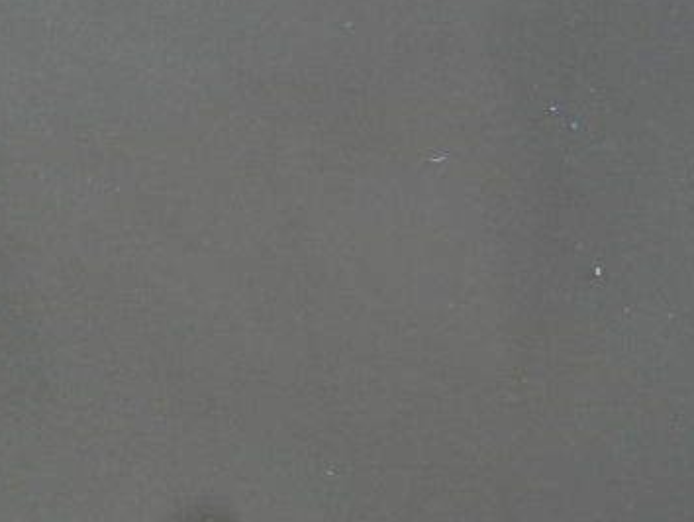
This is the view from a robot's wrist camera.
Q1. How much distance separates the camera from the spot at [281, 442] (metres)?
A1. roughly 0.237 metres

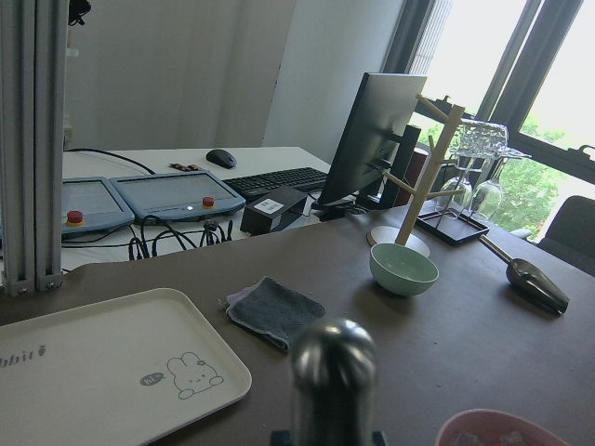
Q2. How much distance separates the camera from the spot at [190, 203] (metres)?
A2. roughly 1.097 metres

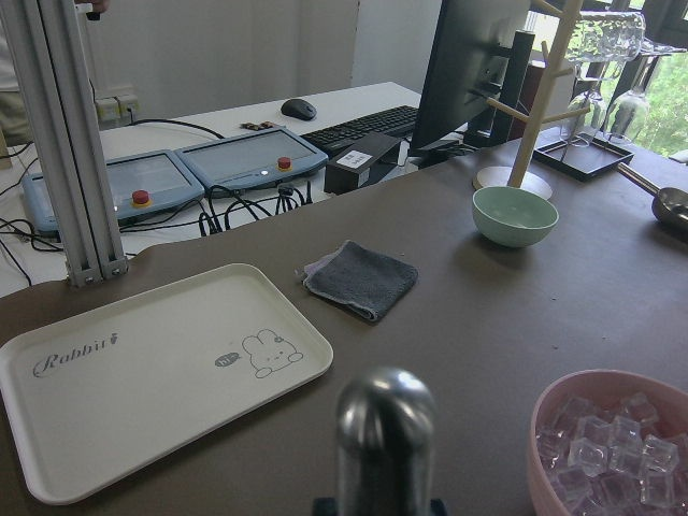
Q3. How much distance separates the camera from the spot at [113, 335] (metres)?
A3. roughly 0.569 metres

